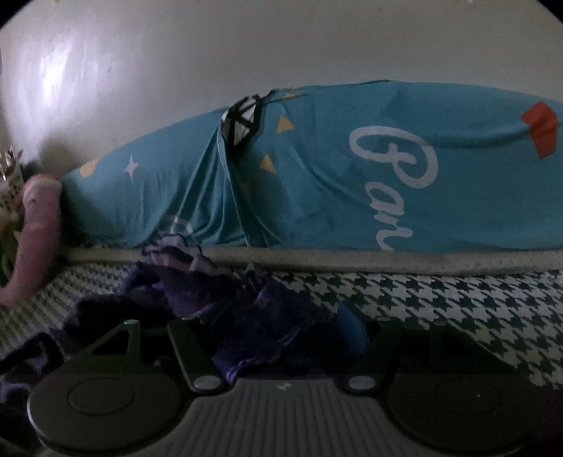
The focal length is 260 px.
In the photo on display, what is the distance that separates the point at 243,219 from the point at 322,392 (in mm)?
239

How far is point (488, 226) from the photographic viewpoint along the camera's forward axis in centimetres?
19.6

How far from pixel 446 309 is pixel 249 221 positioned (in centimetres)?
21.3

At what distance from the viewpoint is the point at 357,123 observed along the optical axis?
0.218m

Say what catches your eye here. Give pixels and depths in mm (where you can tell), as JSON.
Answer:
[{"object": "long teal cover", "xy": [352, 183], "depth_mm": 236}, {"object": "pale wall", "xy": [246, 46], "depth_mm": 273}, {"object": "pink plush toy", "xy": [35, 246]}, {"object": "bed", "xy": [457, 299], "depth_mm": 185}]

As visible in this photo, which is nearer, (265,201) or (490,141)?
(490,141)

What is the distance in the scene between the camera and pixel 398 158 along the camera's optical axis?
0.212 metres

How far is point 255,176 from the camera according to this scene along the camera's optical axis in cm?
26.9

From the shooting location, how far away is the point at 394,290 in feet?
0.702

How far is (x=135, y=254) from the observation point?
37.0 cm

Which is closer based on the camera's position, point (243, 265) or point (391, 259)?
point (391, 259)

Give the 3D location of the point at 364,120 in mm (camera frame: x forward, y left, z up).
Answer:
(215, -74, 113)

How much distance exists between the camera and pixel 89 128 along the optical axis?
43.2 cm

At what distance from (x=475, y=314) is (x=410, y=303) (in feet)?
0.198

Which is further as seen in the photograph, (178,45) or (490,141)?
(178,45)

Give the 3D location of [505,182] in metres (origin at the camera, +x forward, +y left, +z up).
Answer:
(0.176, -0.209, 0.056)

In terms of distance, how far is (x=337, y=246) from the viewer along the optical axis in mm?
265

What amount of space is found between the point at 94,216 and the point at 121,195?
0.123 meters
